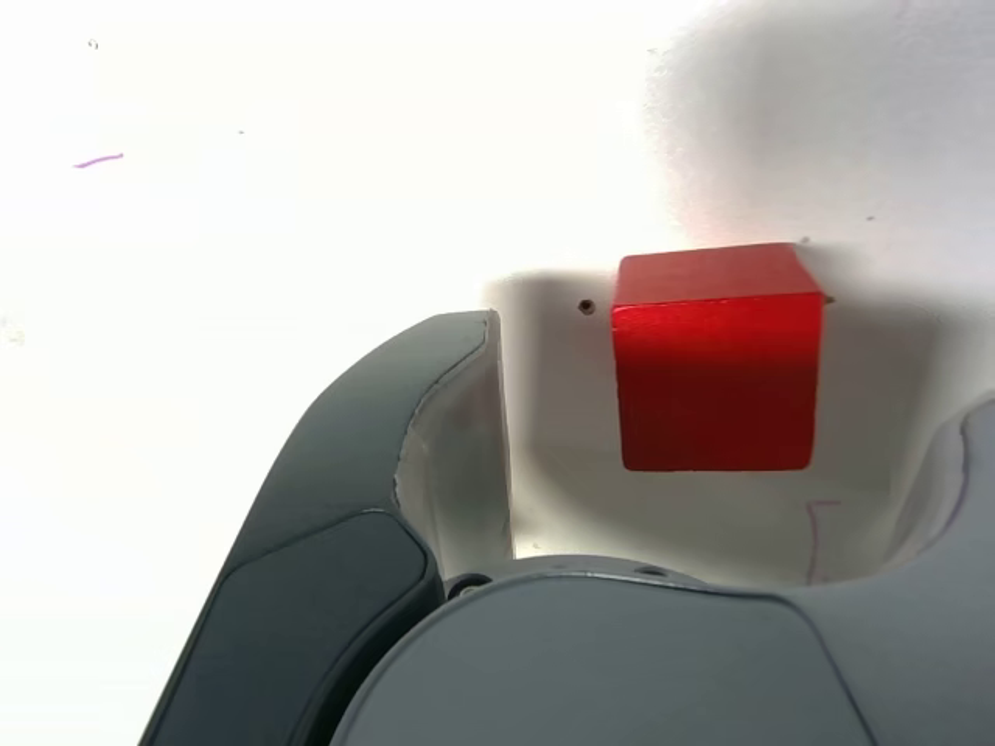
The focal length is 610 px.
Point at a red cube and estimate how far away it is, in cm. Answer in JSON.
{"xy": [714, 383], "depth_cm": 12.6}
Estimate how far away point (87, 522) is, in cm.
26.1
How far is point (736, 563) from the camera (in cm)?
19.0
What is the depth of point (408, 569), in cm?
6.9
